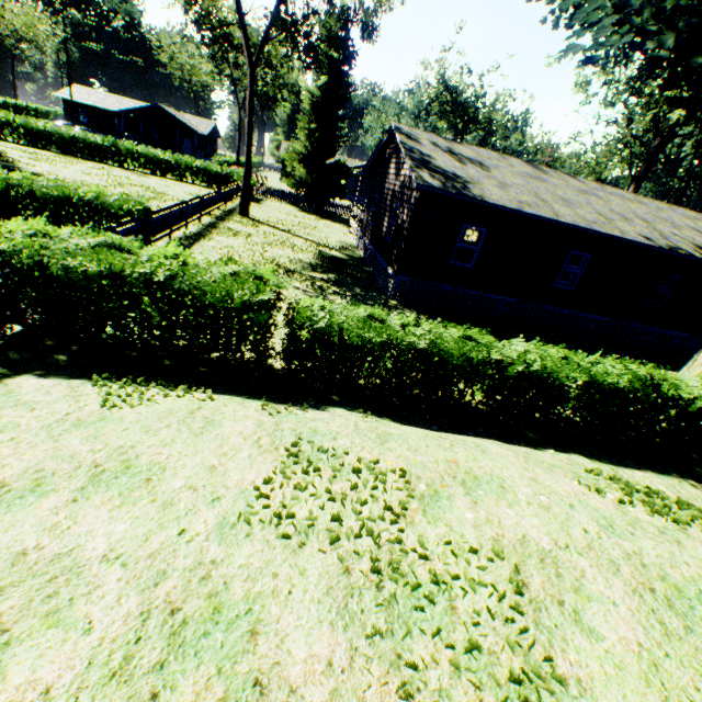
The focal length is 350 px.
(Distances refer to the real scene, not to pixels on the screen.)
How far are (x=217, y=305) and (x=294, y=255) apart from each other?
12.3 metres

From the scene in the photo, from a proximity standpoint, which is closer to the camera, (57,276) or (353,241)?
(57,276)

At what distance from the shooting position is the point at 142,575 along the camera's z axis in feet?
8.60

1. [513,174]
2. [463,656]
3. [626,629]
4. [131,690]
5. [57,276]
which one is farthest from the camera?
[513,174]

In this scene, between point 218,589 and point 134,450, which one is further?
point 134,450

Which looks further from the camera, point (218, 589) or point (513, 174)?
point (513, 174)

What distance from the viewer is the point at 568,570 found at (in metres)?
3.20

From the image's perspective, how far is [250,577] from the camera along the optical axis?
2.73 meters

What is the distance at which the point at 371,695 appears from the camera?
2148 millimetres

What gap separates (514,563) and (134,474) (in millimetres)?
3780

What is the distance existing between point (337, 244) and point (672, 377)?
1893cm

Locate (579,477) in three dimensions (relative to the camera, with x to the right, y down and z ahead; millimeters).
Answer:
(3243, 1796, 4977)

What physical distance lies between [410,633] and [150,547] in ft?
6.92

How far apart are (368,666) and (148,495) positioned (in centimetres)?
246

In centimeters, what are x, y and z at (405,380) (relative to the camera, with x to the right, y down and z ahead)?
(111, 60, 721)

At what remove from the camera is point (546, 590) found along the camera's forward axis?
9.80 feet

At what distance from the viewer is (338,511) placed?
3422 mm

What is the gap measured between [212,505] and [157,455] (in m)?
1.07

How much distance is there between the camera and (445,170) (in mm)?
13250

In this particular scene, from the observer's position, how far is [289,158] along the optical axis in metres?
33.6

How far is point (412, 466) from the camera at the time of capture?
443 cm

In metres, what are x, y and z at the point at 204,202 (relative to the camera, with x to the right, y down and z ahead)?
(-8.32, -8.45, 19.95)

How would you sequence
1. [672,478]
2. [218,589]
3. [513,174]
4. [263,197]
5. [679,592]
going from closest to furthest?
1. [218,589]
2. [679,592]
3. [672,478]
4. [513,174]
5. [263,197]
